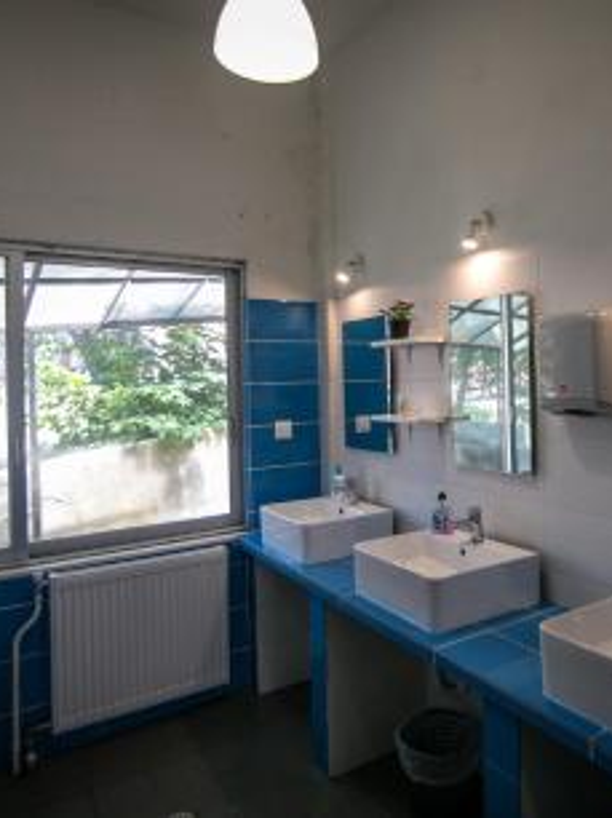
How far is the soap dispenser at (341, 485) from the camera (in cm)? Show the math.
Edge pixels: (335, 464), (345, 512)
Physical size ≈ 23.5 cm
Size in the image = √((345 - 335)² + (512 - 464)²) = 49 px
Focal length ≈ 630 px
Depth = focal length · physical size / size in the image = 630 · 23.5 / 49 = 302.1 cm
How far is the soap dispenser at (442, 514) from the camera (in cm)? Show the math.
Edge pixels: (442, 490), (442, 534)
Physical size ≈ 16.7 cm
Size in the image = 534 - 490 = 44 px
Depth = focal length · physical size / size in the image = 630 · 16.7 / 44 = 239.1 cm
